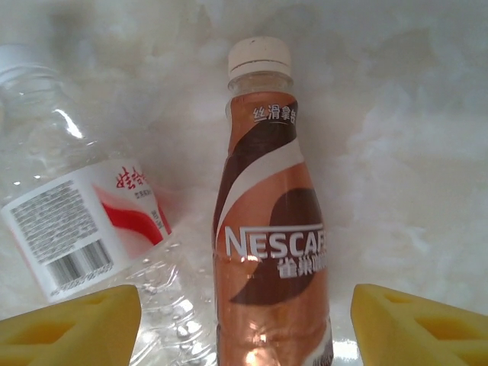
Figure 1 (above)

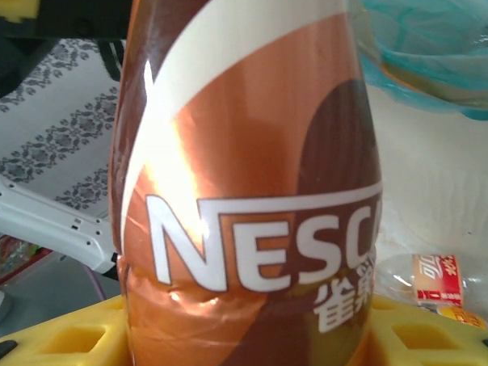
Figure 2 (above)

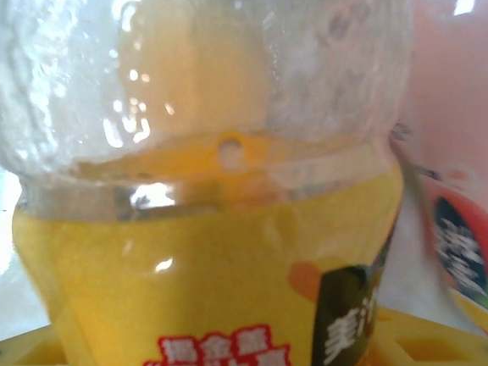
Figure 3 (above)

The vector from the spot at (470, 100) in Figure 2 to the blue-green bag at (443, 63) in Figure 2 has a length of 3 cm.
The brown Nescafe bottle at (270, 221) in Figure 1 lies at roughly 13 cm from the camera.
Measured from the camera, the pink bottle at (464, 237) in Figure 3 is 12 cm away.
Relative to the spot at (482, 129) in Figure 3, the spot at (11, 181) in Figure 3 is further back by 3 cm.
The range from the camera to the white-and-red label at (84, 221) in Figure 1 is 13 cm.
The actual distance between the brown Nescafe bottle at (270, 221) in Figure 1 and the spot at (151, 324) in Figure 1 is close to 13 cm.
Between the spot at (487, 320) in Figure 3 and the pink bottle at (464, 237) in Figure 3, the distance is 4 cm.
